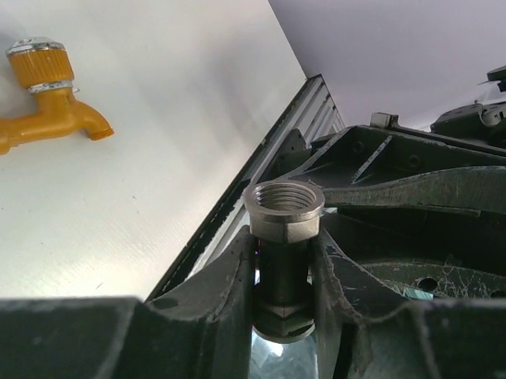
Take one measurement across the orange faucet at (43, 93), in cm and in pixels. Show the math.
Physical size ≈ 7.3 cm
Opposite edges: (35, 38), (51, 138)
Size in pixels = √((51 - 35)² + (138 - 38)²) = 101 px
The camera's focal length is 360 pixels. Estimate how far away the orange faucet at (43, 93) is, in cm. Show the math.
Depth = focal length × physical size / size in pixels = 360 × 7.3 / 101 = 26.0 cm
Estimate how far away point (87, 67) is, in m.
0.325
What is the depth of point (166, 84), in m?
0.400
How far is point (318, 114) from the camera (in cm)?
72.8
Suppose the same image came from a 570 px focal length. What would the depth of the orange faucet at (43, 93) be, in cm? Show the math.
Depth = focal length × physical size / size in pixels = 570 × 7.3 / 101 = 41.2 cm
